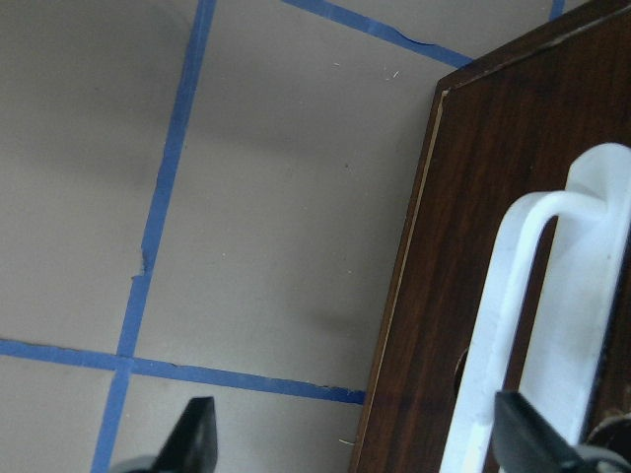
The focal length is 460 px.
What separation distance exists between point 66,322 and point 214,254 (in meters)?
0.093

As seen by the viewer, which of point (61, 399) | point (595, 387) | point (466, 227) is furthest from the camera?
point (61, 399)

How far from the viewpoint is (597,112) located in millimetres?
175

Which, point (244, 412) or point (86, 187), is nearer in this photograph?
point (86, 187)

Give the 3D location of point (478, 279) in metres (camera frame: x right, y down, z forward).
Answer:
(0.078, 0.023, 0.225)

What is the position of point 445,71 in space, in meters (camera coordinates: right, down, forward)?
(0.086, -0.112, 0.315)

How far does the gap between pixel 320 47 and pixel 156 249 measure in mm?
163

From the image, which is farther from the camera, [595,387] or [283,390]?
[283,390]

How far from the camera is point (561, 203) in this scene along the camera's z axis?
5.98 inches

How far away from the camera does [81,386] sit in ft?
0.885

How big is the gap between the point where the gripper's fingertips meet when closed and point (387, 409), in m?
0.138

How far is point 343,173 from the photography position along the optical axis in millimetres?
302

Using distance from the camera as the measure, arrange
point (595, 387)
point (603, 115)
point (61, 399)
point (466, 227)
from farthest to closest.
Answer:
point (61, 399)
point (466, 227)
point (603, 115)
point (595, 387)

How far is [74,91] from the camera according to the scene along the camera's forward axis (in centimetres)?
25.7

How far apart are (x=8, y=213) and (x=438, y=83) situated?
277 millimetres

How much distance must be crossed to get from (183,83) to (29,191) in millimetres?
107

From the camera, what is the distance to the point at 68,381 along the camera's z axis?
268mm

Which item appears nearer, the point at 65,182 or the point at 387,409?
the point at 65,182

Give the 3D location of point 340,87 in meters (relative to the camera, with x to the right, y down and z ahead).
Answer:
(0.013, -0.096, 0.297)

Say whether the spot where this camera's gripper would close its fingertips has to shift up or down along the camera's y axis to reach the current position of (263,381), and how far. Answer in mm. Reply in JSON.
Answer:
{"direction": "down", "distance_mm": 37}

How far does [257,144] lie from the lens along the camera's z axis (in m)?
0.286

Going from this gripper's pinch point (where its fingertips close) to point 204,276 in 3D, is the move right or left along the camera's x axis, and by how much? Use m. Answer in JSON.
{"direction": "left", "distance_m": 0.083}

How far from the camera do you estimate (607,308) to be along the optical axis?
0.146 meters

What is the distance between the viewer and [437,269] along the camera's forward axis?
0.263 metres

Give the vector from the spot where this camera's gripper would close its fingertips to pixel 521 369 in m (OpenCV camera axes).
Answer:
(0.067, -0.007, 0.017)

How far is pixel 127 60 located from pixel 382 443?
276mm

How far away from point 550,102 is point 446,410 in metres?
0.154
